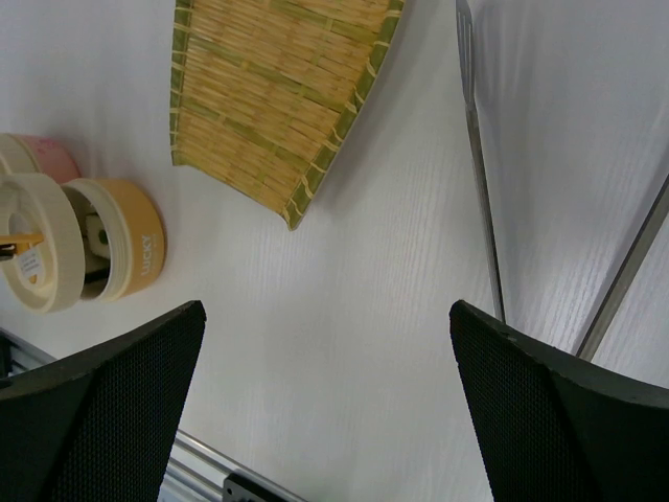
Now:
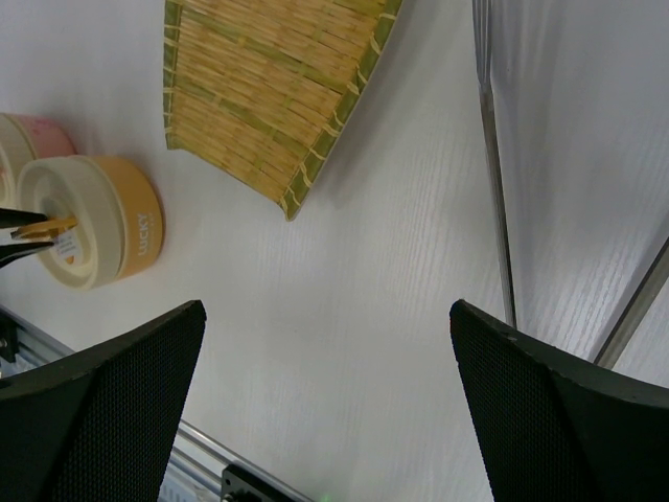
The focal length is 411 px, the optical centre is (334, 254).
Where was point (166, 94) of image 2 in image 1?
[173, 114]
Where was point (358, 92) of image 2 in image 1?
[355, 111]
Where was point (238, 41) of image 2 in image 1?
[241, 65]
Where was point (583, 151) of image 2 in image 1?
[559, 161]
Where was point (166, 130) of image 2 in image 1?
[172, 147]
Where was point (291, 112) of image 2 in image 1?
[292, 130]
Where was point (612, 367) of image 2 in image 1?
[593, 359]
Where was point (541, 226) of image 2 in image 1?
[525, 230]
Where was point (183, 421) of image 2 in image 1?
[182, 431]
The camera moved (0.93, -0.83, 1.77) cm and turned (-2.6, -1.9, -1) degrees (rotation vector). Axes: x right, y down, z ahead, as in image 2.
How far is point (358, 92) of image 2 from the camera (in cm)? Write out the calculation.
Same point in image 1: (355, 111)
Lens distortion: small
Without the rotation = (355, 111) rotated by (2.6, 1.9, 1) degrees = (372, 90)
Shift in x = 372 - 358 = 14 px
Pixels from centre = 372 - 334 = 38 px
Depth = (focal length × move right - pixels from centre × move ahead) / shift = (411 × 0.93 - 38 × 1.77) / 14 = (382.23 - 67.26) / 14 = 314.97 / 14 = 22.5 cm
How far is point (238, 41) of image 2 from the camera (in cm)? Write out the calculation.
Same point in image 1: (241, 65)
Lens distortion: small
Without the rotation = (241, 65) rotated by (2.6, 1.9, 1) degrees = (257, 42)
Shift in x = 257 - 238 = 19 px
Pixels from centre = 257 - 334 = -77 px
Depth = (focal length × move right - pixels from centre × move ahead) / shift = (411 × 0.93 - (-77) × 1.77) / 19 = (382.23 - (-136.29)) / 19 = 518.52 / 19 = 27.3 cm
